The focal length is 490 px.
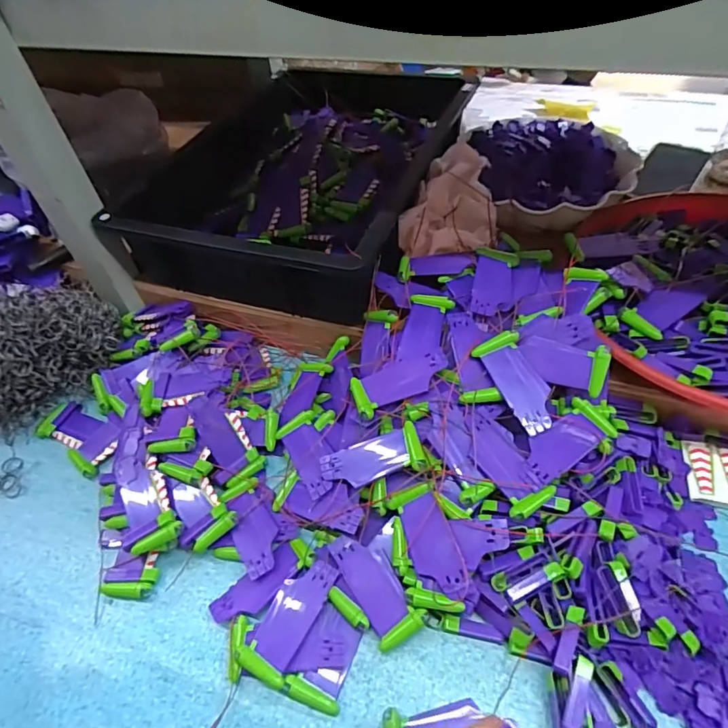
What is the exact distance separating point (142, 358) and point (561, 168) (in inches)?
20.91

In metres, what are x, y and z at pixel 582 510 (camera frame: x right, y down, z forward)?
(0.170, 0.114, 0.380)

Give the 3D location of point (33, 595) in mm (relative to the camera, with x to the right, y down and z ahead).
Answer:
(-285, 199, 423)

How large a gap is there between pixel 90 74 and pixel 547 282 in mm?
877

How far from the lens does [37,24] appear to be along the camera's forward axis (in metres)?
0.734

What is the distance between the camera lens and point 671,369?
1.341ft

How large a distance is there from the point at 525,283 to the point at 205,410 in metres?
0.327

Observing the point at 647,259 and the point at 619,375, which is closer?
the point at 619,375

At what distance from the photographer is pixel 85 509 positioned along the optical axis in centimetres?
46.6

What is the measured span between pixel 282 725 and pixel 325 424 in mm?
236

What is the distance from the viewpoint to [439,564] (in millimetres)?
372

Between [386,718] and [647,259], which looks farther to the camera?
[647,259]

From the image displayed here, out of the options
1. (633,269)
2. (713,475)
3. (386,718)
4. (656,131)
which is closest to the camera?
(386,718)

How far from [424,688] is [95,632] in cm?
26.5

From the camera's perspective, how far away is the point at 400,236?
532mm

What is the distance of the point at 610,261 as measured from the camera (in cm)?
49.3

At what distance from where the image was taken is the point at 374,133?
2.214ft

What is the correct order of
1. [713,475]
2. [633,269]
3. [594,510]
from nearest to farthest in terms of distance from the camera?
1. [594,510]
2. [713,475]
3. [633,269]

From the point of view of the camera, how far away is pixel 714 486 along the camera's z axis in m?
0.414

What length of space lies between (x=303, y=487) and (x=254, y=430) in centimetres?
8.0

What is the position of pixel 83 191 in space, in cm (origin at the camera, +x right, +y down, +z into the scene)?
(-28.5, -17.6, 49.9)

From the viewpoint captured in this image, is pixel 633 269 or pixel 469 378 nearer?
pixel 469 378

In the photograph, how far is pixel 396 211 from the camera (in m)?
0.476
